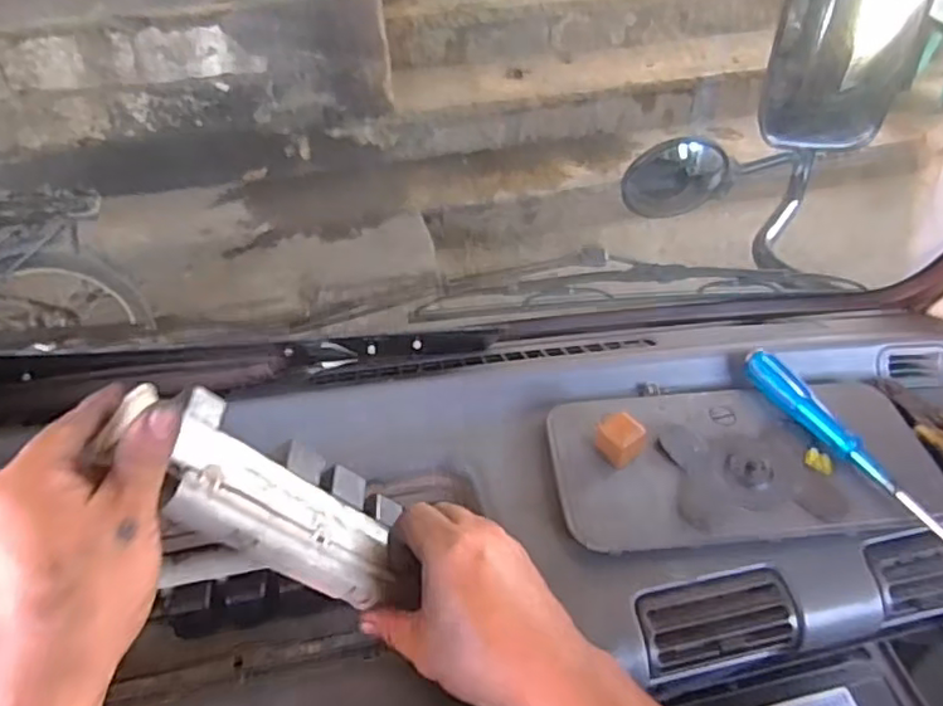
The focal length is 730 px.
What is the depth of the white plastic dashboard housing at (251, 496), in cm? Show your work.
Endpoints: (126, 394), (412, 603)
Physical size ≈ 21.9 cm
Apparent size = √((412 - 126)² + (603 - 394)²) = 354 px
Depth = focal length × physical size / apparent size = 730 × 21.9 / 354 = 45.2 cm
